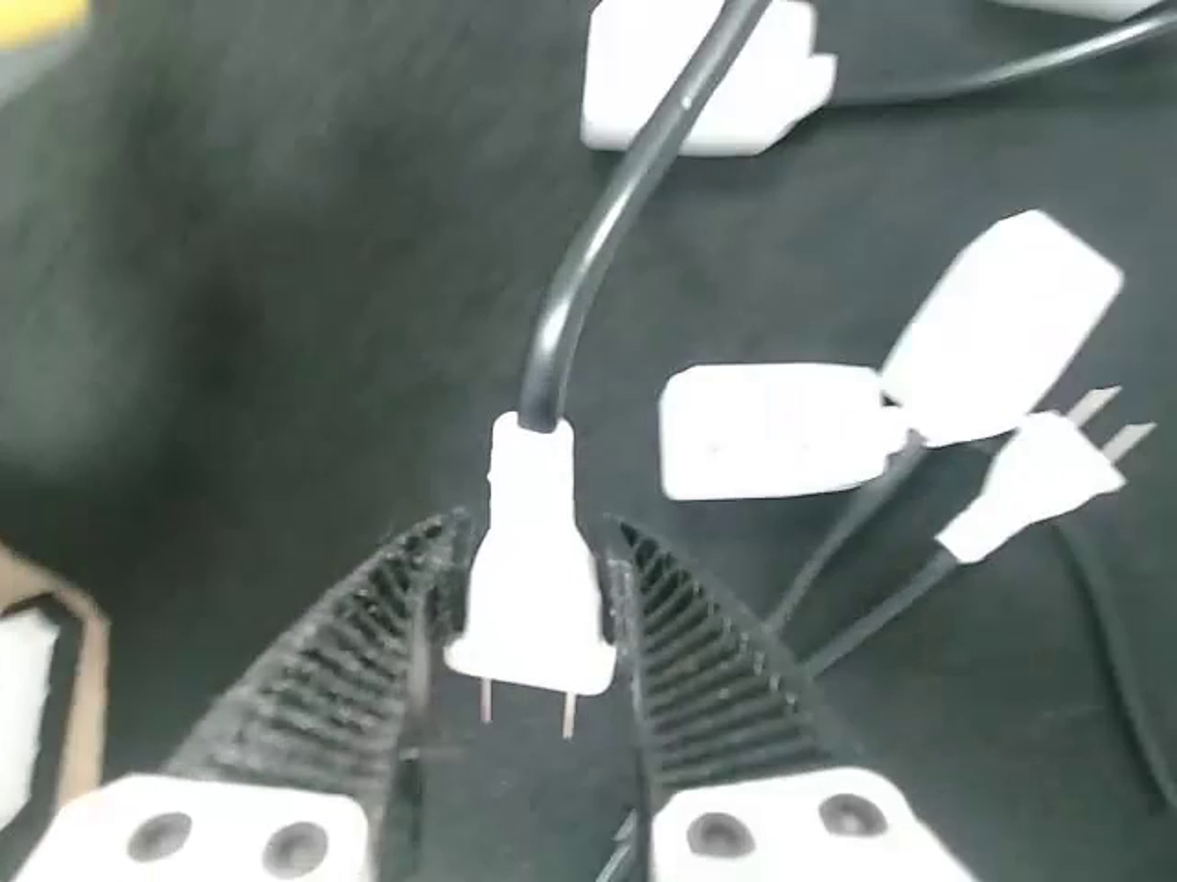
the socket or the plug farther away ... socket
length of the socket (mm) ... 56
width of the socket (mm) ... 31
